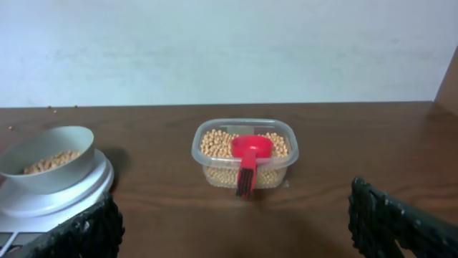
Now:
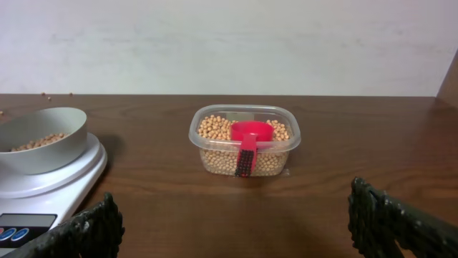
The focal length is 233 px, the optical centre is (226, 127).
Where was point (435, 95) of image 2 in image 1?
[433, 100]
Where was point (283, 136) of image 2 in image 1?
[282, 149]
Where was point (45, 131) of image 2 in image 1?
[55, 149]
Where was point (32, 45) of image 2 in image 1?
[38, 61]
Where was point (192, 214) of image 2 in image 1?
[197, 228]
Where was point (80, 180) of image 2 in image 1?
[90, 198]
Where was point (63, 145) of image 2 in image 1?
[74, 165]
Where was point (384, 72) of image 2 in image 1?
[381, 78]
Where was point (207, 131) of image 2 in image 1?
[208, 146]
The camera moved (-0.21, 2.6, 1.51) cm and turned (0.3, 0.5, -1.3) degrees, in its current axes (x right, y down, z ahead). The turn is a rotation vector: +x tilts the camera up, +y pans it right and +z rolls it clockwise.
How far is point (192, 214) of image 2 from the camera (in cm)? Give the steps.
Match in image 1: (197, 228)
Lens distortion: small
With the camera's turn undone = (197, 228) rotated by (-0.3, -0.5, 1.3) degrees = (193, 229)
Disparity in y = 229 - 214 = 15 px
Pixels from centre = 229 - 127 = 102 px
Depth = (focal length × move down - pixels from centre × move ahead) / disparity = (233 × 2.6 - 102 × 1.51) / 15 = (605.8 - 154.02) / 15 = 451.78 / 15 = 30.1 cm
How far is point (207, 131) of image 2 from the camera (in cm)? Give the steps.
Match in image 1: (208, 146)
Lens distortion: small
With the camera's turn undone = (208, 146) rotated by (-0.3, -0.5, 1.3) degrees = (206, 147)
Disparity in y = 147 - 131 = 16 px
Pixels from centre = 147 - 127 = 20 px
Depth = (focal length × move down - pixels from centre × move ahead) / disparity = (233 × 2.6 - 20 × 1.51) / 16 = (605.8 - 30.2) / 16 = 575.6 / 16 = 36.0 cm
